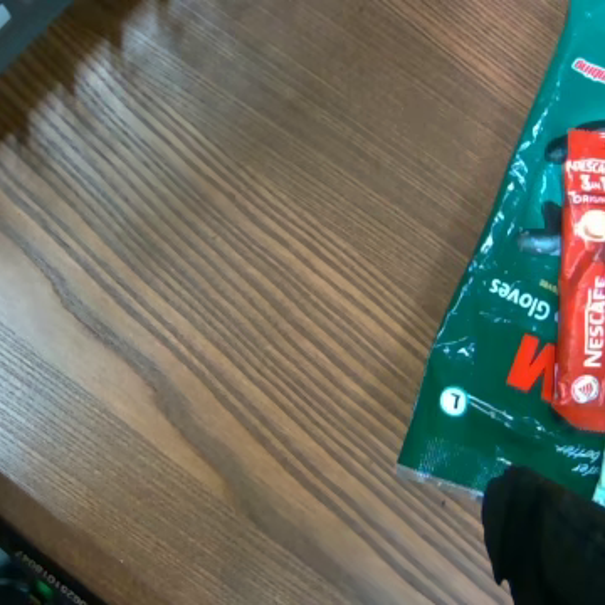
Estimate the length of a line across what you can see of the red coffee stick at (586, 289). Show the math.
Physical size ≈ 15.3 cm
Edge pixels: (580, 427), (594, 133)
Size in the image = √((594 - 580)² + (427 - 133)²) = 294 px
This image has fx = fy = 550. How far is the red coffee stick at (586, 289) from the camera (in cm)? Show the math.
Distance from the camera = focal length × physical size / size in the image = 550 × 15.3 / 294 = 28.6 cm
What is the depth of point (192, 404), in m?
0.297
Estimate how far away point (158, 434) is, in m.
0.296
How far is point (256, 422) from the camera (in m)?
0.297
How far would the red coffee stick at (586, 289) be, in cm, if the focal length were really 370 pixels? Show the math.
Distance from the camera = focal length × physical size / size in the image = 370 × 15.3 / 294 = 19.3 cm
